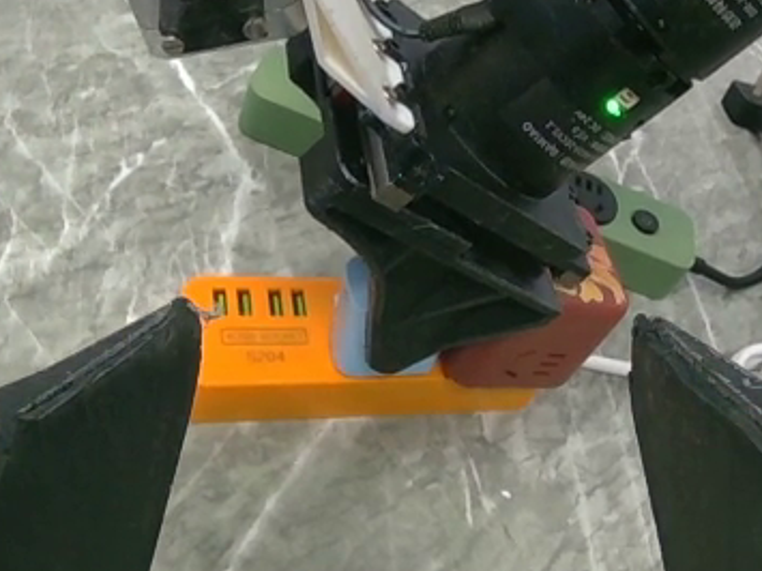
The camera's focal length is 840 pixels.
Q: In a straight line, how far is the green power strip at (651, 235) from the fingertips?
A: Roughly 32.0cm.
